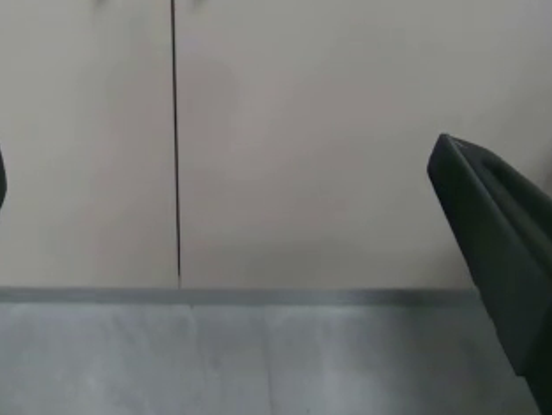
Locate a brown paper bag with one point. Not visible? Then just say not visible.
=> not visible
Measure how far the spot at pixel (311, 251) and the spot at pixel (406, 152) are from each other. Answer in mm. Tell me briefly.
=> Roughly 182mm.
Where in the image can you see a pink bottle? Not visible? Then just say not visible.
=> not visible
